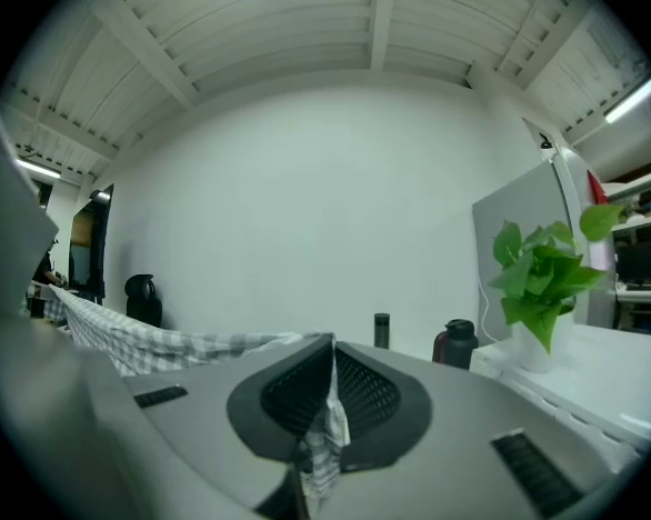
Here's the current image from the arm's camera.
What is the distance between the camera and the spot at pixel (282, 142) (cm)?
~84.5 cm

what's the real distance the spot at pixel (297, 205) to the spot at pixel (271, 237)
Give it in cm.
~20.5 cm

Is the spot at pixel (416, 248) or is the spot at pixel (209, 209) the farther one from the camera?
the spot at pixel (209, 209)

